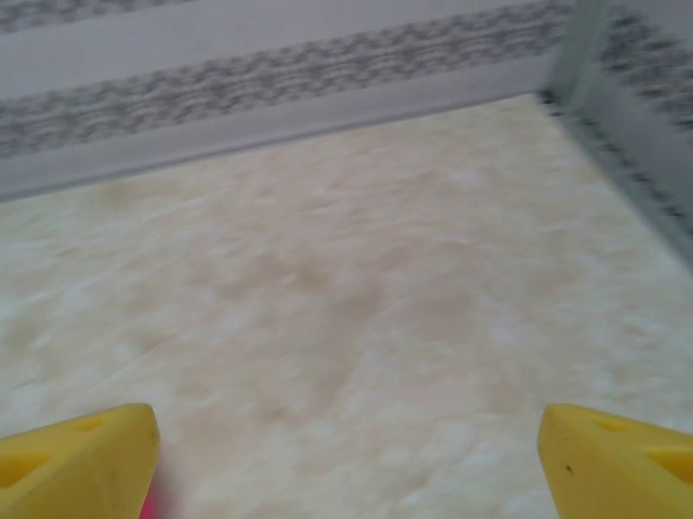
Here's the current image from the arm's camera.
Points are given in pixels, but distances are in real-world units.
From the spot at pixel 207,474, how far is the spot at pixel 83,454? A rough figure will do. Write numbers in words.
Eleven inches.
Distance of the spot at pixel 638,207 from the lens? A rough figure will do. Write numbers in words.
Nineteen inches.
Distance between the spot at pixel 370,54 and the spot at pixel 638,207 please
A rough figure will do. Write numbers in words.
Fourteen inches.
Is the spot at pixel 370,54 more in the foreground than the spot at pixel 113,278?
No.
Okay, how far behind the spot at pixel 83,454 does the spot at pixel 207,474 sit? A rough figure will do. Write numbers in words.
Nine inches.
Roughly how far is the spot at pixel 113,278 from the spot at pixel 550,425 in the actual scene? A rough figure will do. Write numbers in words.
Seventeen inches.
Find the depth of the spot at pixel 74,454. A rough figure will do. Write numbers in words.
Three inches.
I want to know how far the spot at pixel 550,425 is from the camera. A rough figure will do. Write numbers in words.
Three inches.
